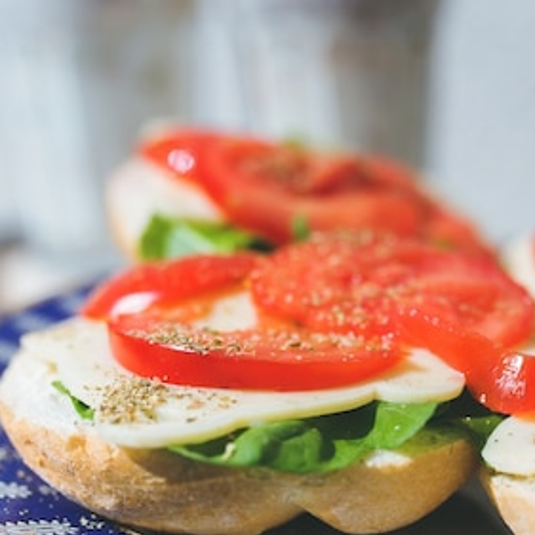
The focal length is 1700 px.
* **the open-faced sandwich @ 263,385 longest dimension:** 0.10 m
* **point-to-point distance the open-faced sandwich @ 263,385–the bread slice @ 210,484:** 0.02 m
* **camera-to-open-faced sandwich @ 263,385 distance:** 0.31 m
